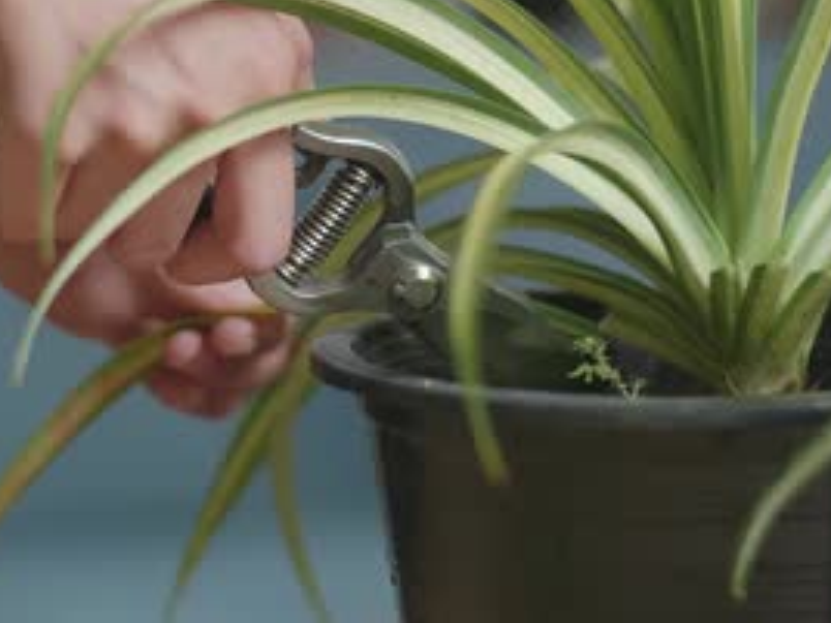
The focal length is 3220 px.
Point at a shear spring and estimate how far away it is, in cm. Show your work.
Pixel: (327, 221)
Edge pixels: (283, 280), (367, 168)
Size in the image = sqrt((367 - 283)**2 + (280 - 168)**2) = 140 px
Actual size ~ 3.5 cm
Depth = focal length * actual size / size in the image = 3220 * 3.5 / 140 = 80.5 cm
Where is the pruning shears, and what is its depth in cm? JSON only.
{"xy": [320, 227], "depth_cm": 81.2}
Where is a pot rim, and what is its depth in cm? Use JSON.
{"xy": [665, 404], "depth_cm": 70.5}
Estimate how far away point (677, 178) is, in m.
0.778
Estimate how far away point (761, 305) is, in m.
0.772
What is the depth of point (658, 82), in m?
0.799
